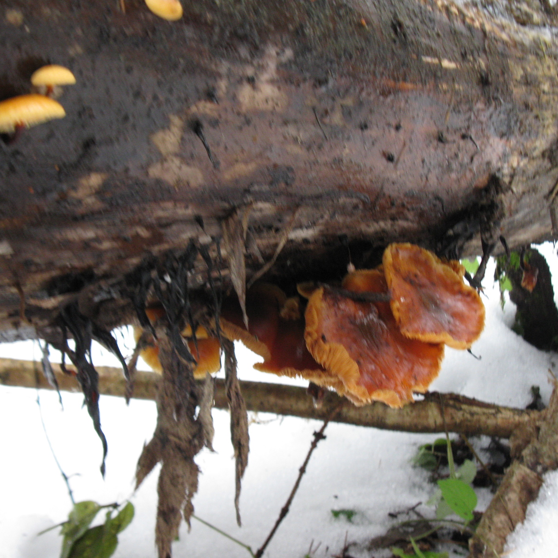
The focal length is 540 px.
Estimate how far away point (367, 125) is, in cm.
18.0
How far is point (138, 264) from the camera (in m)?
0.190
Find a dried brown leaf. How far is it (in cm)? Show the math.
Location: (237, 420)
Edges: (229, 340), (241, 523)
Apparent size = √((241 − 229)² + (523 − 340)²) = 183 px
Real size ≈ 8.4 cm
Depth = focal length × real size / apparent size = 540 × 8.4 / 183 = 24.8 cm
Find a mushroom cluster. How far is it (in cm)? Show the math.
Location: (355, 328)
Edges: (144, 353), (483, 310)
Apparent size = √((483 − 144)² + (353 − 310)²) = 342 px
Real size ≈ 14.5 cm
Depth = focal length × real size / apparent size = 540 × 14.5 / 342 = 22.9 cm
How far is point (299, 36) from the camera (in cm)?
16.2
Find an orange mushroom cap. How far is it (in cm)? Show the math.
Location: (367, 345)
Edges: (315, 291), (414, 391)
Apparent size = √((414 − 315)² + (391 − 291)²) = 141 px
Real size ≈ 5.9 cm
Depth = focal length × real size / apparent size = 540 × 5.9 / 141 = 22.6 cm
